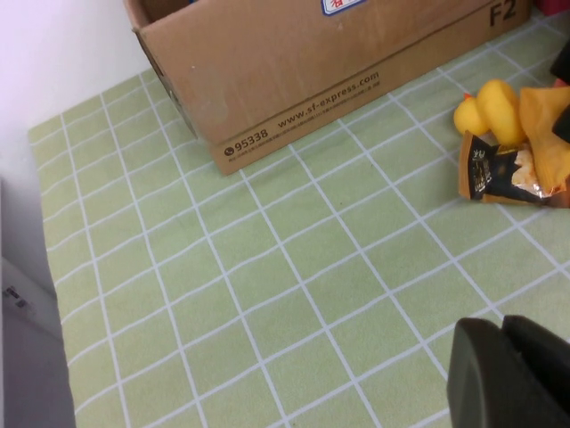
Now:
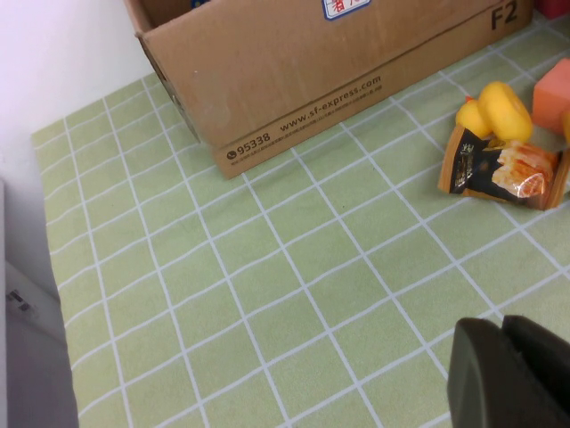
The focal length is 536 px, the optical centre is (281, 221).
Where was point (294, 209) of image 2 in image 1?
[291, 205]
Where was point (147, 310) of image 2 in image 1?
[144, 307]
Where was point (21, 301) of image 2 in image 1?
[18, 298]
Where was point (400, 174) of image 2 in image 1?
[398, 171]
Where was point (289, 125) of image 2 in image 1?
[287, 121]
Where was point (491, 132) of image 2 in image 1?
[488, 130]
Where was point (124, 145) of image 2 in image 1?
[121, 141]
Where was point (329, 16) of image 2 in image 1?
[327, 11]
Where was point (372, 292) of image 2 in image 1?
[370, 289]
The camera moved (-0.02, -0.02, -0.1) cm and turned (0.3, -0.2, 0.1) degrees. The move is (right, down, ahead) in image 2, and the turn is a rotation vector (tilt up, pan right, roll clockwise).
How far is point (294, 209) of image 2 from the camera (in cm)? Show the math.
Same point in image 1: (291, 205)
Lens distortion: small
Corrected for the turn = (291, 205) rotated by (-0.3, 0.2, -0.1) degrees = (293, 208)
Shift in x = 293 - 294 = -1 px, too small to triangulate
Estimated depth ≈ 43.8 cm
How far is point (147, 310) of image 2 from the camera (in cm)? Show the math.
Same point in image 1: (144, 307)
Lens distortion: small
Corrected for the turn = (144, 307) rotated by (-0.3, 0.2, -0.1) degrees = (146, 310)
Shift in x = 146 - 147 = -1 px, too small to triangulate
Estimated depth ≈ 41.9 cm
